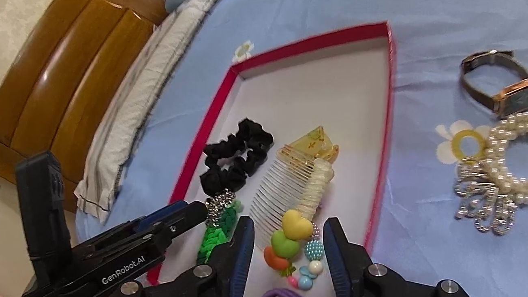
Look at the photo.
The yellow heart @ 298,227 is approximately 1.9 centimeters in width.
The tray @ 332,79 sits 22.7 centimeters from the camera.
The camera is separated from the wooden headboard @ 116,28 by 72.1 centimeters.
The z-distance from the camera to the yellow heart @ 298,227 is 14.8 centimeters.
